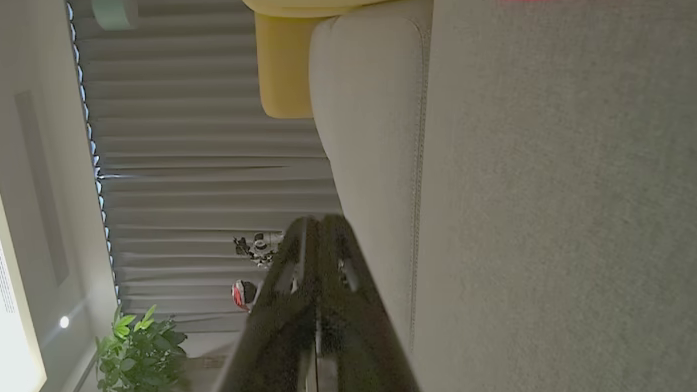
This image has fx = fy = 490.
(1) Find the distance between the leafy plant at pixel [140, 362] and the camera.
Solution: about 345.1 centimetres
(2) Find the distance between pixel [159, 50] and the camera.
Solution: about 361.7 centimetres
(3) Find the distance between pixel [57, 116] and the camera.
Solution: about 367.3 centimetres
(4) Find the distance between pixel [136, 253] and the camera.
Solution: about 413.1 centimetres
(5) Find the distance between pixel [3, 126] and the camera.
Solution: about 311.3 centimetres
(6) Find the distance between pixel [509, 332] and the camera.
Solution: about 26.0 centimetres
